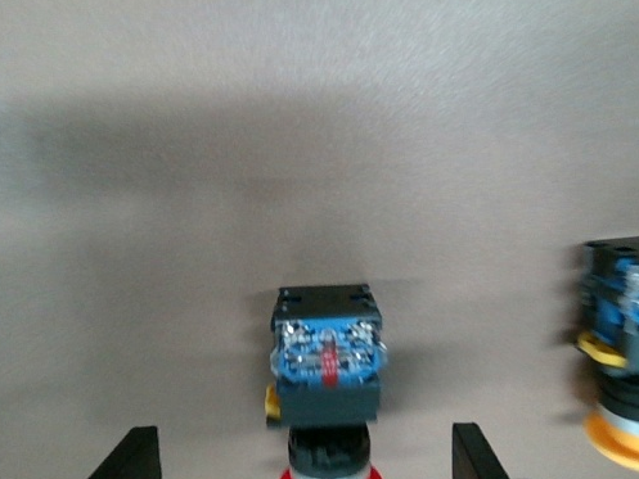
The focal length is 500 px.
- From the camera's point of view, which is nearer: the button seen at x=329, y=385 or the surface at x=440, y=304?
- The button seen at x=329, y=385
- How far is the button seen at x=329, y=385 away from the surface at x=134, y=52?
- 0.119 m
- Would you say the surface at x=404, y=457 is behind the surface at x=41, y=257, depth-wise, from the camera's view?
- Yes
- How far apart are the surface at x=539, y=457 and the surface at x=94, y=356 in real space, point to point?
- 0.180 m
- Depth to the surface at x=94, y=356, please.
- 0.181 m
- Can you estimate how far the surface at x=404, y=457 is from the surface at x=440, y=304?
- 0.068 m
- In three-dimensional space, how far apart are the surface at x=41, y=257 and the surface at x=556, y=190?
- 0.177 m
- What's the camera's distance to the surface at x=134, y=52?
- 0.154 m
